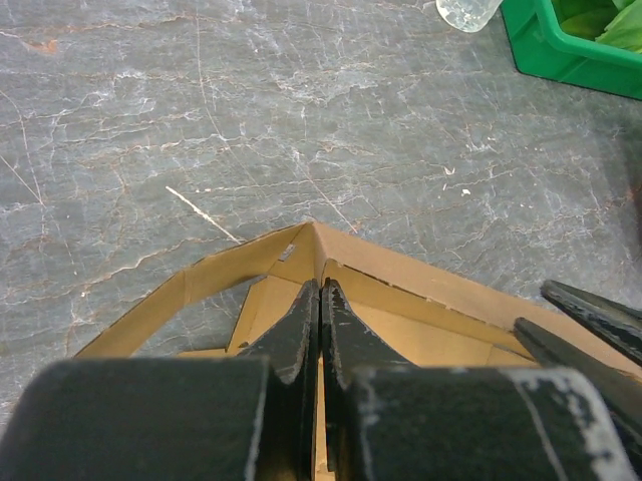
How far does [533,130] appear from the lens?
42.1 centimetres

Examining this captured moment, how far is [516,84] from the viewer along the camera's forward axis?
1.433ft

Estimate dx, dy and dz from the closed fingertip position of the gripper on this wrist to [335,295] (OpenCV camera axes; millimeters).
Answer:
(5, -2, -21)

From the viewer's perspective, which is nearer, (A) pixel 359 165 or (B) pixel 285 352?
(B) pixel 285 352

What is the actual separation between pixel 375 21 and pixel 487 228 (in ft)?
0.771

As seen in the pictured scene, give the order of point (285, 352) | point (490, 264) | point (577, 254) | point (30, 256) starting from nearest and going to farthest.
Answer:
point (285, 352) → point (30, 256) → point (490, 264) → point (577, 254)

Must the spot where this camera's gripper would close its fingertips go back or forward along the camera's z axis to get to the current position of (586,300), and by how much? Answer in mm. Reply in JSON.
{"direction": "back", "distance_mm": 22}

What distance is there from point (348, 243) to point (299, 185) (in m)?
0.147

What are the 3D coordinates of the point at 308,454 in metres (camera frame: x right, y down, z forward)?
(-0.003, 0.037, 0.069)

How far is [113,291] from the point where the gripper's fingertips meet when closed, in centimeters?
16.1

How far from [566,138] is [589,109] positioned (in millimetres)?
72

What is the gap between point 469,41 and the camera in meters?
0.434

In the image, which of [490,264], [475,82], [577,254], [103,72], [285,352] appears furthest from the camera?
[475,82]

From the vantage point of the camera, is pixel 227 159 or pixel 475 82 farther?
pixel 475 82

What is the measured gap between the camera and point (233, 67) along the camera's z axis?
0.322 m

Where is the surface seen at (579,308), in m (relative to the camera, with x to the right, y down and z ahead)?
(0.082, 0.022, 0.127)

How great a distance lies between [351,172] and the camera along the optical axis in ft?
1.075

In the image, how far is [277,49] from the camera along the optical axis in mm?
343

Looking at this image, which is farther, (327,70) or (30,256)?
(327,70)

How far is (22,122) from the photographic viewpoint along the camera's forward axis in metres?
0.256

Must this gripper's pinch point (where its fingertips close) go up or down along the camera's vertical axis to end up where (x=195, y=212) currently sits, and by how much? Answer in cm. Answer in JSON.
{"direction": "up", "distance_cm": 3.9}

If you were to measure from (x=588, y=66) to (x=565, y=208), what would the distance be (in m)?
0.170

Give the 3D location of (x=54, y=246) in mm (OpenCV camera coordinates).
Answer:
(-168, 3, 240)

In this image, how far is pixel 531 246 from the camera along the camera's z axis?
14.48 inches

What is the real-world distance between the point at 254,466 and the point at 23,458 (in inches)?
0.67

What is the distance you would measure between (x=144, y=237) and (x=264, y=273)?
83 mm

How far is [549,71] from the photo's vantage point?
44.0 centimetres
